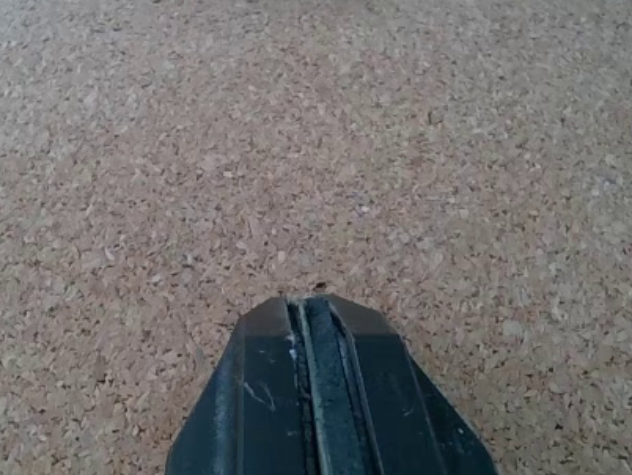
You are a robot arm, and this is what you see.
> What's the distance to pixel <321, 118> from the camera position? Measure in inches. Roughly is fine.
6 inches, roughly.
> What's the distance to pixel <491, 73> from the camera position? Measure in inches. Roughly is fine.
6 inches, roughly.
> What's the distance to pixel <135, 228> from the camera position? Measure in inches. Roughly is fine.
5 inches, roughly.
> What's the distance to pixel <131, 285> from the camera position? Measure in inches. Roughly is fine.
4 inches, roughly.
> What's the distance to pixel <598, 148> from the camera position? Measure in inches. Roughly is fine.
5 inches, roughly.
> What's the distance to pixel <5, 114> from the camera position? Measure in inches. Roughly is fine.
6 inches, roughly.
